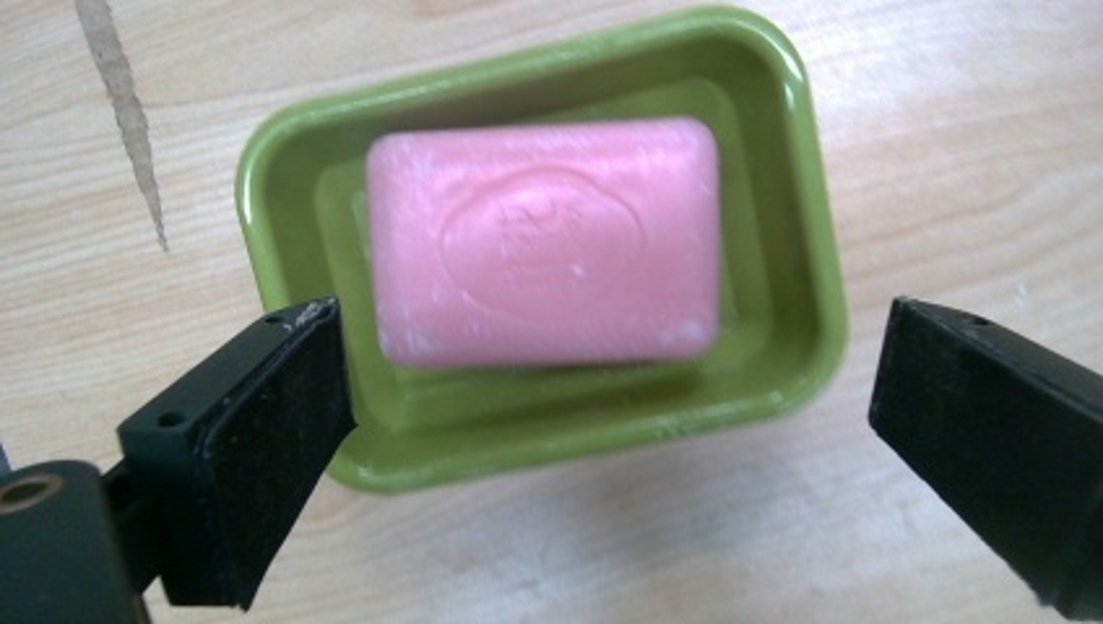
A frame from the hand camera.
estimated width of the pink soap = 2 inches.
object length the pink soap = 3 inches.
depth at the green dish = 5 inches.
